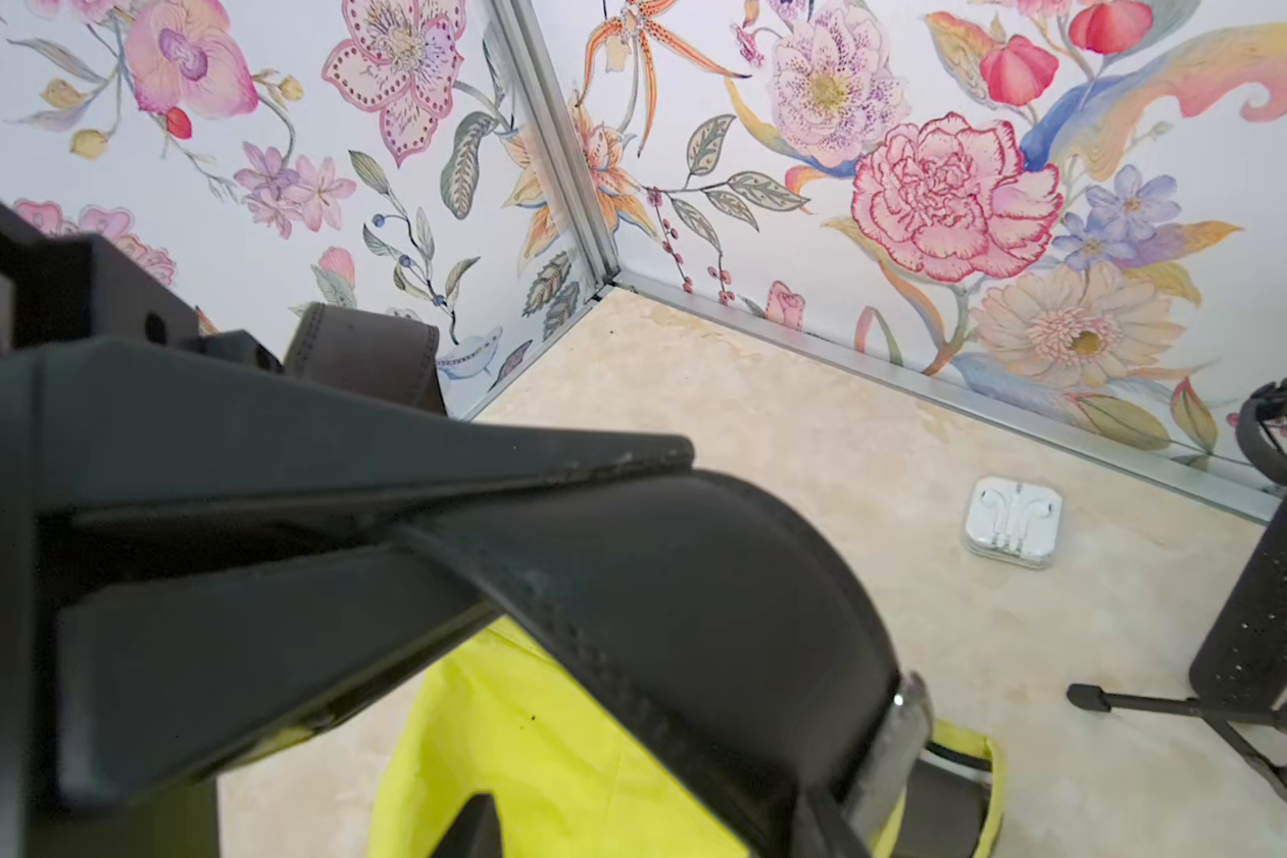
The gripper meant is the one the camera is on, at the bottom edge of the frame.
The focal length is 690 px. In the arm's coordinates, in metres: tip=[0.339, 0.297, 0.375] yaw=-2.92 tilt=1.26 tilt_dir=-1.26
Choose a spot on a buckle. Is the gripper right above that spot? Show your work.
Buckle: at (896, 752)
Where the gripper would land: (650, 838)
Error right in the picture ≈ 0.036 m
Error up in the picture ≈ 0.010 m
Picture right, in the arm's axes = (cos(yaw), sin(yaw)) = (cos(-2.92), sin(-2.92)) = (-0.976, -0.220)
Picture up, in the arm's axes = (-sin(yaw), cos(yaw)) = (0.220, -0.976)
Move = error right × picture right + error up × picture up = 0.036 × (-0.976, -0.220) + 0.010 × (0.220, -0.976) = (-0.033, -0.018) m
Target = tip + move = (0.339, 0.297) + (-0.033, -0.018) = (0.306, 0.279) m
Distance to move = √((-0.033)² + (-0.018)²) = 0.038 m
Lined up (within 0.02 m)? 0.038 ≥ 0.02, so no
